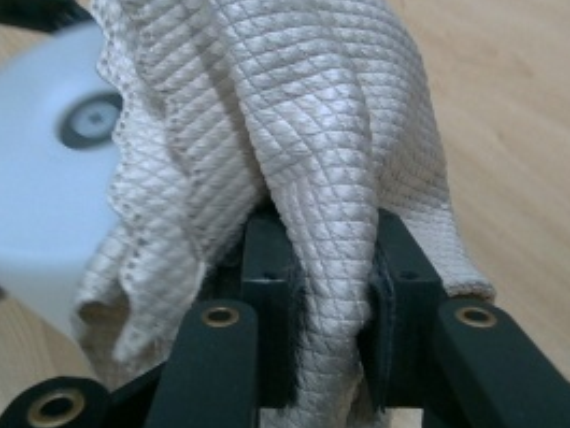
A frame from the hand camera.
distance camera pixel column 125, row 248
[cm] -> About 8.2 cm
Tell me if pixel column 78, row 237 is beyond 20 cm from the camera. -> No
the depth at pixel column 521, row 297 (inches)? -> About 7.7 in
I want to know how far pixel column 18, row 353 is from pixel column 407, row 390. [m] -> About 0.194 m
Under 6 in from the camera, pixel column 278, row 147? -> Yes
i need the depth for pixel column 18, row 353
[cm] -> About 20.6 cm
